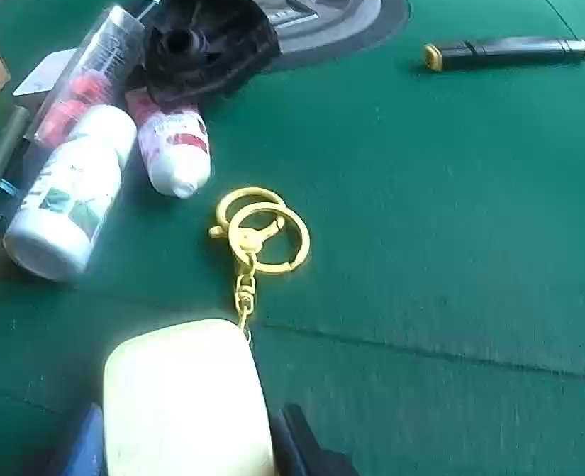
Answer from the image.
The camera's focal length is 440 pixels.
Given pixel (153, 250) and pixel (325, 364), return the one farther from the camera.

Pixel (153, 250).

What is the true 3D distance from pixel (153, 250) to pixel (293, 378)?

About 6.9 centimeters.

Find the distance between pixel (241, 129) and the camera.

About 19.1 centimeters.

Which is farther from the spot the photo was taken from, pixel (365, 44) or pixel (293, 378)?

Pixel (365, 44).

